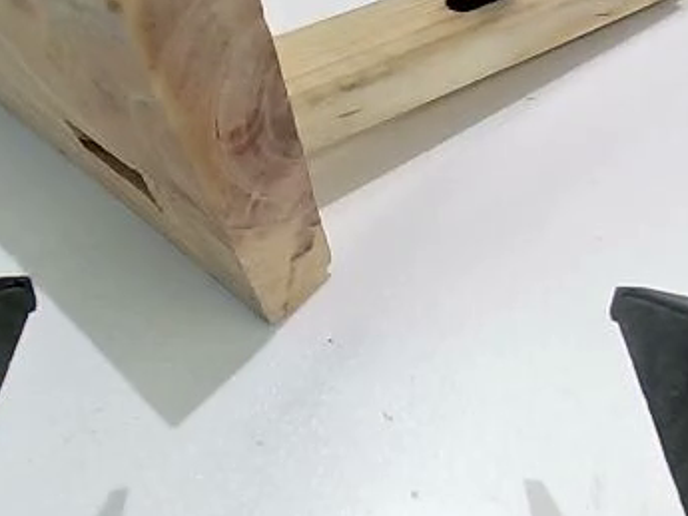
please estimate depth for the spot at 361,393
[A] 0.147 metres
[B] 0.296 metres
[A] 0.147 metres
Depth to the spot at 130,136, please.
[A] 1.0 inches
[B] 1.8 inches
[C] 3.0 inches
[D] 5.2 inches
[D] 5.2 inches
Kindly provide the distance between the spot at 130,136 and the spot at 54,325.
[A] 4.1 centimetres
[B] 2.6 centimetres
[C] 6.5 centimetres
[C] 6.5 centimetres
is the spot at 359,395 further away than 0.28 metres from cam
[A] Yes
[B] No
[B] No
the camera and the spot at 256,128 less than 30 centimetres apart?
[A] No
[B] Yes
[B] Yes
